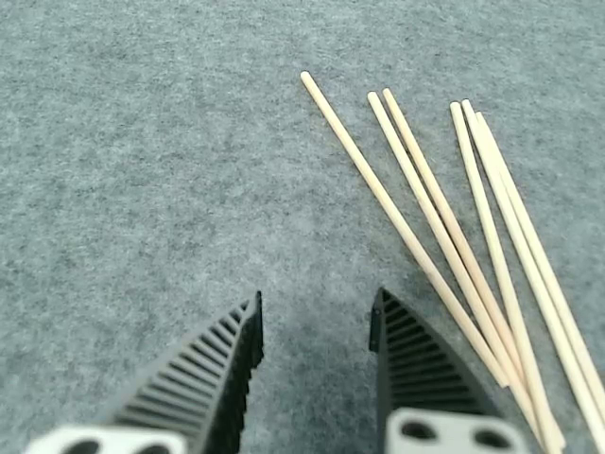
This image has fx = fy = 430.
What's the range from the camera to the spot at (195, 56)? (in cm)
~26.2 cm
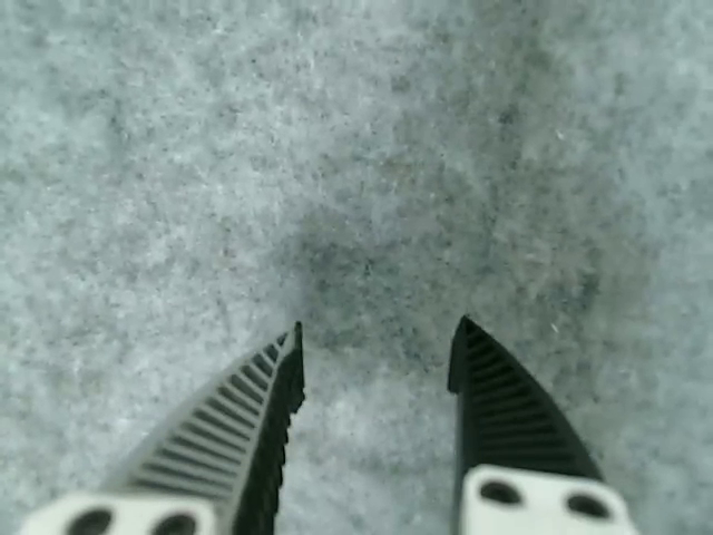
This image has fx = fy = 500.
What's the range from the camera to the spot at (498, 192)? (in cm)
~13.3 cm
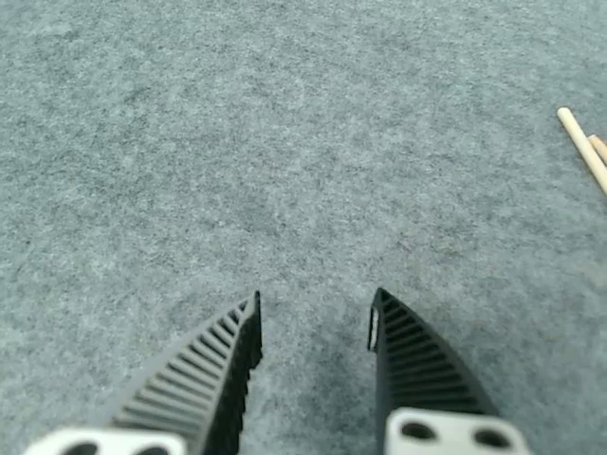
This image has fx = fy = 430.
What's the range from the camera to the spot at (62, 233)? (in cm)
~20.0 cm
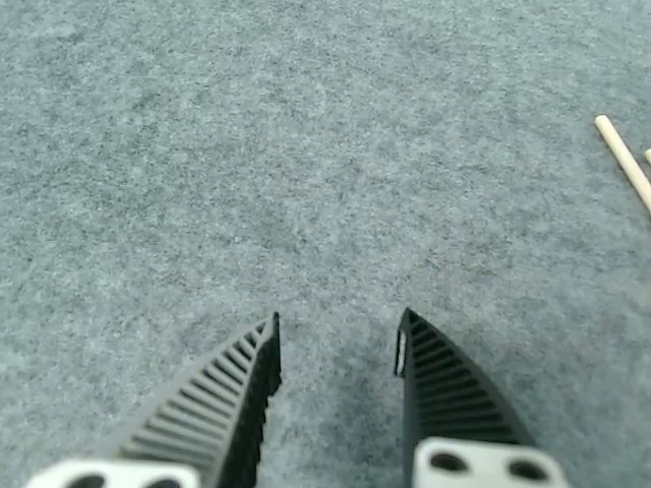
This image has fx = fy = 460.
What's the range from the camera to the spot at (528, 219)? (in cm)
~20.4 cm
